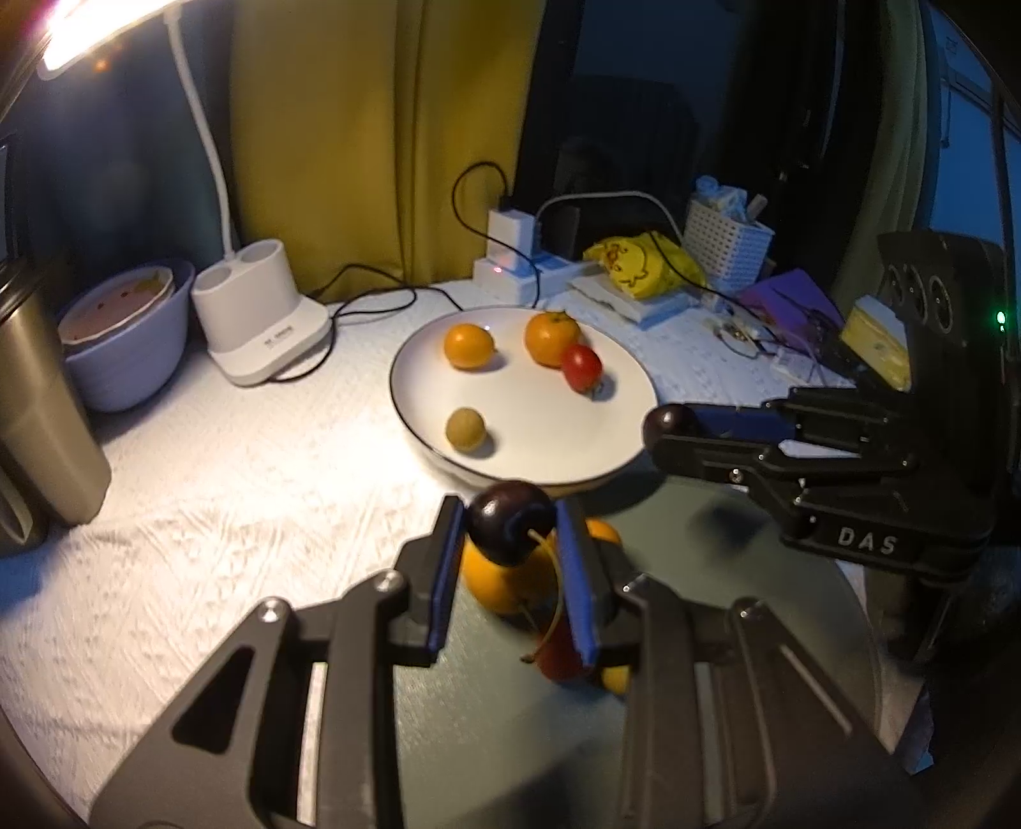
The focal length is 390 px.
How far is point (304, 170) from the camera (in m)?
0.245
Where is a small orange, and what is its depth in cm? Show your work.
Position in the image: (551, 332)
Edge pixels: (533, 359), (566, 313)
Apparent size = sqrt((566 - 533)^2 + (359 - 313)^2) = 57 px
Physical size ≈ 4.3 cm
Distance = focal length * physical size / apparent size = 390 * 4.3 / 57 = 29.4 cm
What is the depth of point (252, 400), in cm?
24.3
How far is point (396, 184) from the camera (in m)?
0.304
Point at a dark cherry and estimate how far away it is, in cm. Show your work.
Position in the image: (512, 507)
Edge pixels: (479, 549), (540, 488)
Apparent size = sqrt((540 - 479)^2 + (549 - 488)^2) = 86 px
Physical size ≈ 2.7 cm
Distance = focal length * physical size / apparent size = 390 * 2.7 / 86 = 12.2 cm
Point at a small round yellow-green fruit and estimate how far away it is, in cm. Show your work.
Position in the image: (466, 427)
Edge pixels: (451, 445), (480, 415)
Apparent size = sqrt((480 - 451)^2 + (445 - 415)^2) = 42 px
Physical size ≈ 2.4 cm
Distance = focal length * physical size / apparent size = 390 * 2.4 / 42 = 22.3 cm
